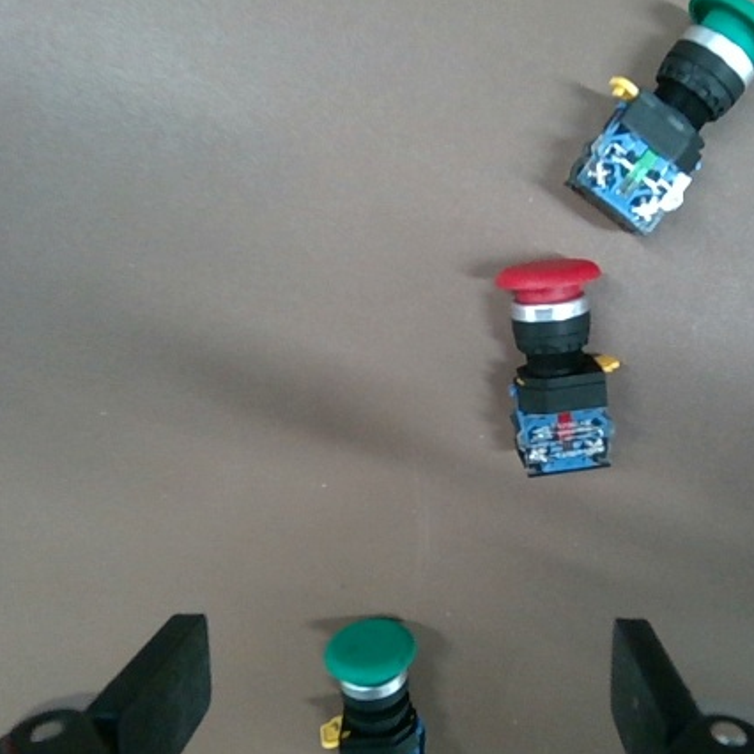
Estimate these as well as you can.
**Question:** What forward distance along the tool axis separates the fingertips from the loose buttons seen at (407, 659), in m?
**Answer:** ~0.113 m

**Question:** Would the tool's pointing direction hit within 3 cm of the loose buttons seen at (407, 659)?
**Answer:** no

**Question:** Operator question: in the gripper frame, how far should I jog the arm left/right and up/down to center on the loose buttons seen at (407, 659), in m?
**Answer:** 0.009 m left and 0.054 m down

